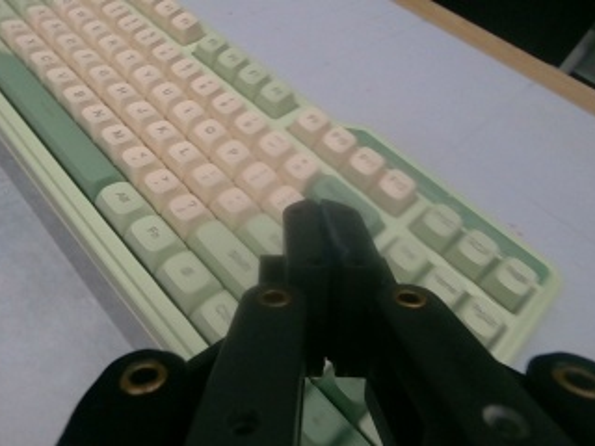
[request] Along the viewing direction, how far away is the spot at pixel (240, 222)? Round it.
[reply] The z-distance from the camera to the spot at pixel (240, 222) is 18 centimetres.
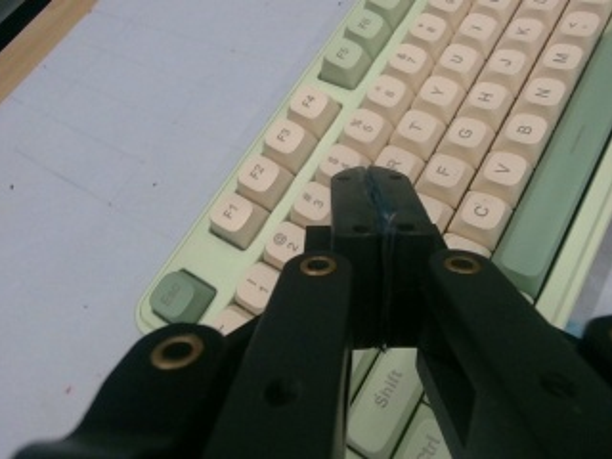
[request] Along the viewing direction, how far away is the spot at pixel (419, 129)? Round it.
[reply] The z-distance from the camera to the spot at pixel (419, 129) is 16 centimetres.
